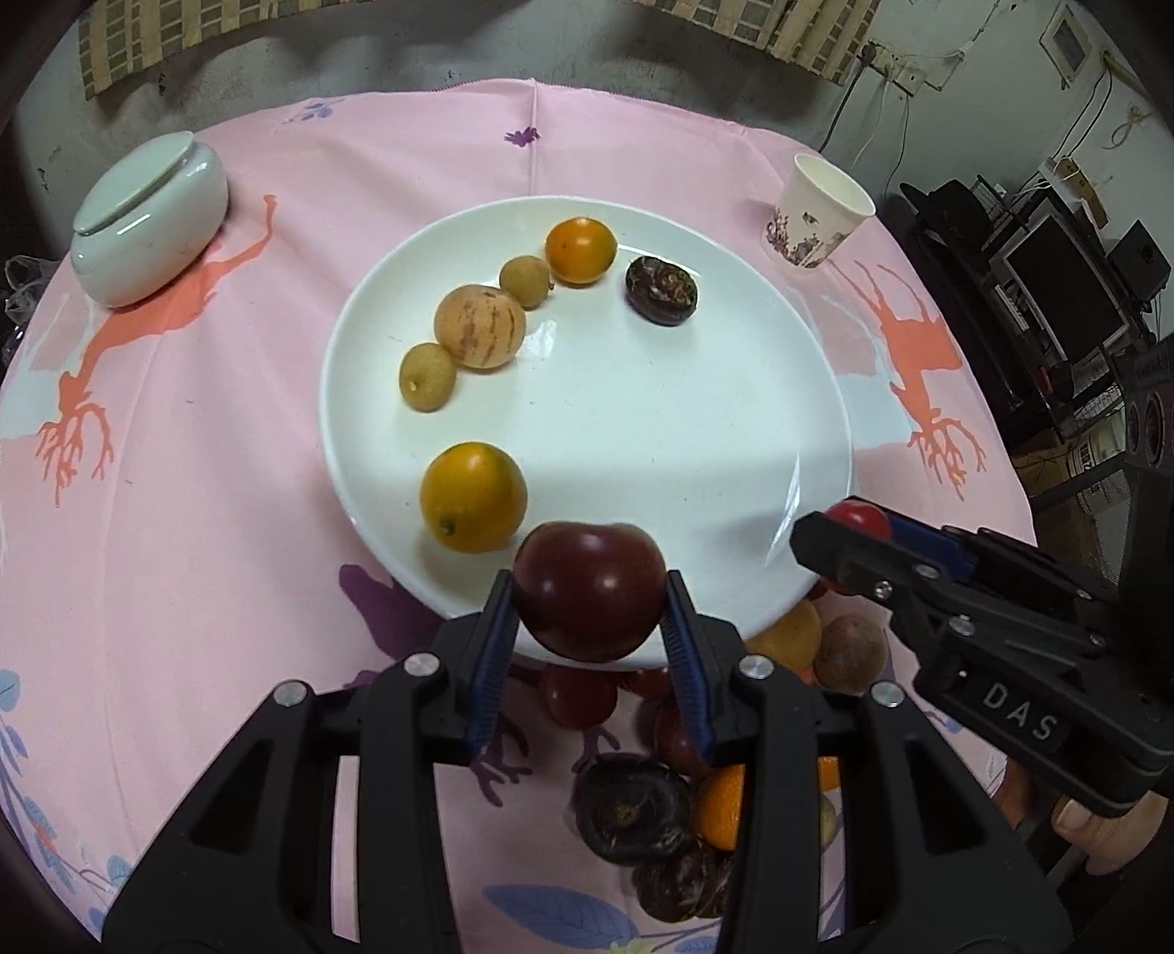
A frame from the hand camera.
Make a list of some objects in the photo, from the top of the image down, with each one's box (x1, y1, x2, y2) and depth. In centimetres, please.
- white paper cup: [763, 153, 876, 270], 24.6 cm
- white plate: [320, 197, 852, 636], 22.3 cm
- orange fruit: [544, 216, 618, 286], 22.2 cm
- dried dark mushroom: [625, 256, 698, 326], 23.0 cm
- striped beige fruit: [434, 285, 526, 370], 17.8 cm
- orange fruit: [420, 442, 528, 553], 14.3 cm
- orange fruit: [745, 600, 822, 672], 16.5 cm
- dried dark mushroom: [572, 753, 693, 864], 13.0 cm
- orange fruit: [693, 765, 745, 851], 13.1 cm

